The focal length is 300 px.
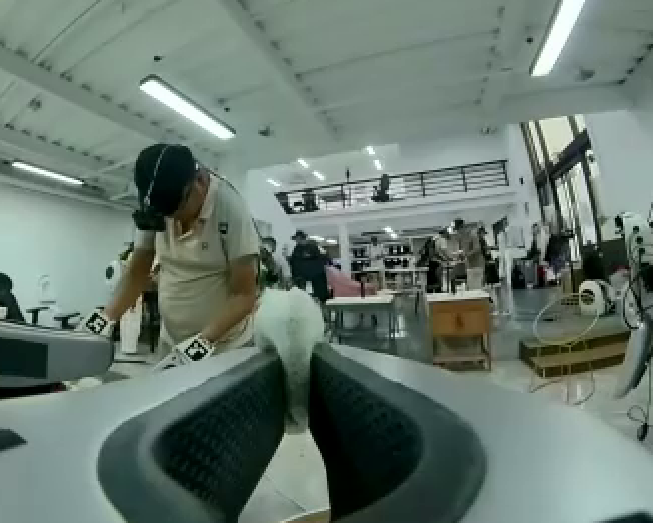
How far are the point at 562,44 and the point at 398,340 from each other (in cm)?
296.8

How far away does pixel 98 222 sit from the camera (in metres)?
4.702

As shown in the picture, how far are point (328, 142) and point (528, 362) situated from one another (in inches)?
126.65

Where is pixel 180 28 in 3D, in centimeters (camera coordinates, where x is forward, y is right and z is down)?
(151.3, -97.7, -153.3)

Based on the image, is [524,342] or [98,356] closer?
[98,356]

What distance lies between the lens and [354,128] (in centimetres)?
333.0

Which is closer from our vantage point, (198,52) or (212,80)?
(198,52)

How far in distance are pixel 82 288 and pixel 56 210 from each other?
1473mm

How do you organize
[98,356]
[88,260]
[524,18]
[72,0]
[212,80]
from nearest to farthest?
[98,356], [72,0], [524,18], [212,80], [88,260]

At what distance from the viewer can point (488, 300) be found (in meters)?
2.621

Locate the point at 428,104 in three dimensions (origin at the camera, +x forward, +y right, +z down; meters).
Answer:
(2.866, 1.116, -1.620)

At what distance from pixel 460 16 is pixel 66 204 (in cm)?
596.9

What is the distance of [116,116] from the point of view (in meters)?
2.352

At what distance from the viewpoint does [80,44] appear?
1426 mm

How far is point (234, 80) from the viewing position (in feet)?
7.230

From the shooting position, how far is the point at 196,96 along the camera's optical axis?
237.3cm

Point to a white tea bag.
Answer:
(290,336)

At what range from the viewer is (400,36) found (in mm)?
1825
